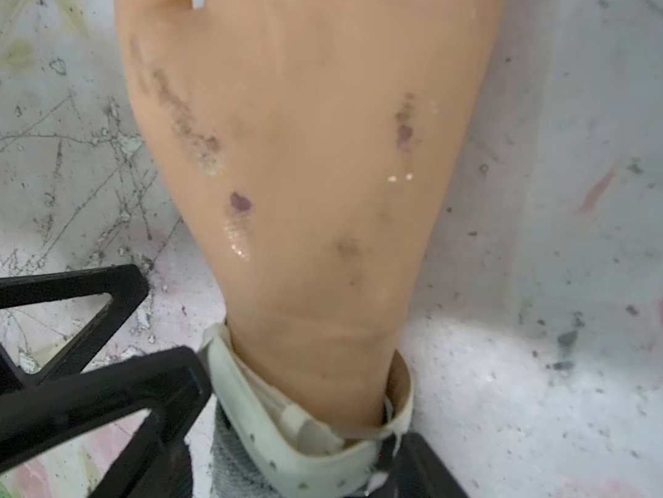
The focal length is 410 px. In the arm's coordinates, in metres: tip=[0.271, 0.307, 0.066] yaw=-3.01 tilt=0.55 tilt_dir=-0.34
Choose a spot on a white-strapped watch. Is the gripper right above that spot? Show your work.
White-strapped watch: pixel (318, 464)
Where the gripper would land: (294, 459)
Offset right in the picture ≈ 0.005 m
Offset up in the picture ≈ -0.002 m
Picture right, in the arm's axes = (cos(yaw), sin(yaw)) = (cos(-3.01), sin(-3.01)) = (-0.991, -0.131)
Picture up, in the arm's axes = (-sin(yaw), cos(yaw)) = (0.131, -0.991)
Move = offset right × picture right + offset up × picture up = 0.005 × (-0.991, -0.131) + (-0.002) × (0.131, -0.991) = (-0.005, 0.001) m
Goal = tip + move = (0.271, 0.307) + (-0.005, 0.001) = (0.266, 0.308) m
Distance to move = √((-0.005)² + 0.001²) = 0.005 m
Lined up (within 0.02 m)? 0.005 < 0.02, so yes
